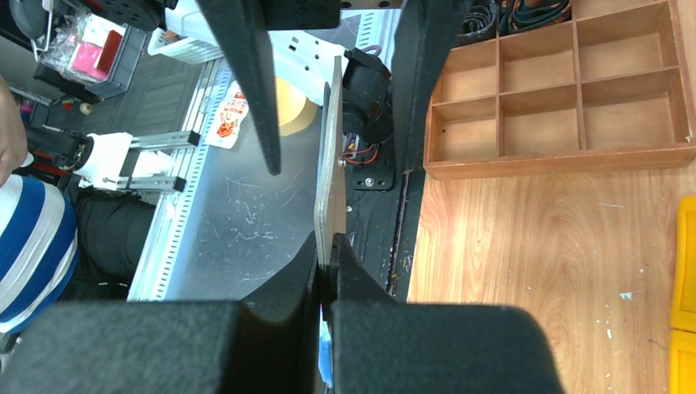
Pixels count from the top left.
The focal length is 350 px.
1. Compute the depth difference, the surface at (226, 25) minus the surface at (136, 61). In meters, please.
Around -3.098 m.
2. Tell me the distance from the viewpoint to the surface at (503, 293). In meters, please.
Around 0.400 m.
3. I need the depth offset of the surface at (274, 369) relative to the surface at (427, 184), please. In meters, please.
Around -0.439 m.
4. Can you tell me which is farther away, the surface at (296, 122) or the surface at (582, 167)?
The surface at (296, 122).
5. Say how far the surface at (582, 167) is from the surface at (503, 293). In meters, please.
Around 0.164 m.
